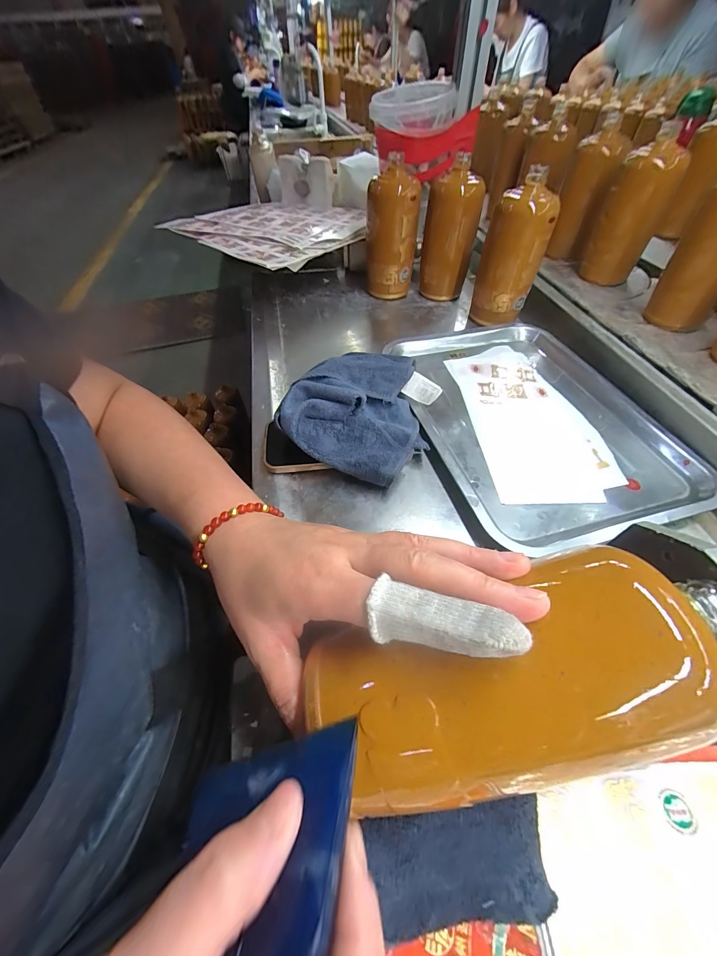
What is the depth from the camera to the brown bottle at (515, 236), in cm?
50.6
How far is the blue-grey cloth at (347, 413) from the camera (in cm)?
37.7
